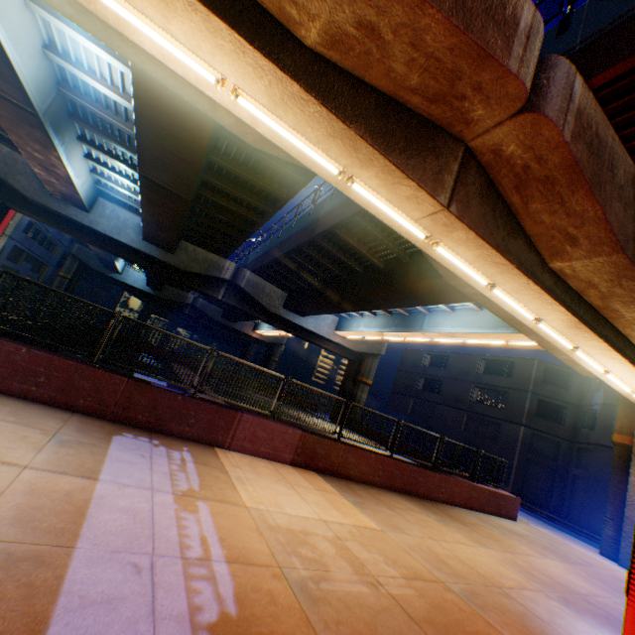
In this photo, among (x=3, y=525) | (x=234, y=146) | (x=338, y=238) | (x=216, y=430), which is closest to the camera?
(x=3, y=525)

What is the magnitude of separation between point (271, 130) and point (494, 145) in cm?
433

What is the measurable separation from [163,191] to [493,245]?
12973 mm

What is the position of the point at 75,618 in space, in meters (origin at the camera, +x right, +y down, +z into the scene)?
(-1.74, 2.17, 2.28)

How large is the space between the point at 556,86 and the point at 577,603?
9.85 metres

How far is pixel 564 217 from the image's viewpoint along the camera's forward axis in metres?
6.57

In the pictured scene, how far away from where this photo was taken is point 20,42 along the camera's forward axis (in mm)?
8906

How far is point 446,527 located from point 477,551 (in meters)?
1.08

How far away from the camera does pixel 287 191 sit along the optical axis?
1351cm

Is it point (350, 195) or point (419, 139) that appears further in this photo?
point (350, 195)

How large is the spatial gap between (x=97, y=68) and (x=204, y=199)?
680 centimetres

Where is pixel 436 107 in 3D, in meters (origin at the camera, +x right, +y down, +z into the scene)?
(2.11, -3.74, 5.66)

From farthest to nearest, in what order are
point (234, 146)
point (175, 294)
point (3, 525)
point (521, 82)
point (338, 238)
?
point (175, 294)
point (338, 238)
point (234, 146)
point (521, 82)
point (3, 525)

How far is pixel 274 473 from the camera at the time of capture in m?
7.40

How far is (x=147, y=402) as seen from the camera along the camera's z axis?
7172 millimetres

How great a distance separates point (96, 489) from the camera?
402 centimetres

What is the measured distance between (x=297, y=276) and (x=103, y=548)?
20676 millimetres

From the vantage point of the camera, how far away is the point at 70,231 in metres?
21.2

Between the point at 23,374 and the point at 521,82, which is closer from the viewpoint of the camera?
the point at 521,82

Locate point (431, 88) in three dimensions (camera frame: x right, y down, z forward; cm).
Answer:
(189, -380, 528)

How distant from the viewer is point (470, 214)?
21.3 ft

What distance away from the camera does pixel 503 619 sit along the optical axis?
4.59m

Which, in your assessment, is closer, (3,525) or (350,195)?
(3,525)
